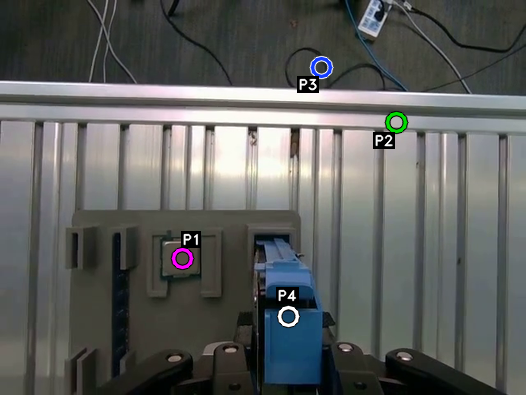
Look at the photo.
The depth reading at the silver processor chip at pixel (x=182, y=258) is 28.3 cm.
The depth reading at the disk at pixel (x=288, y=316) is 11.7 cm.
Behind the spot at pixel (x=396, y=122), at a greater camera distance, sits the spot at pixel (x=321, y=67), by 84.4 cm.
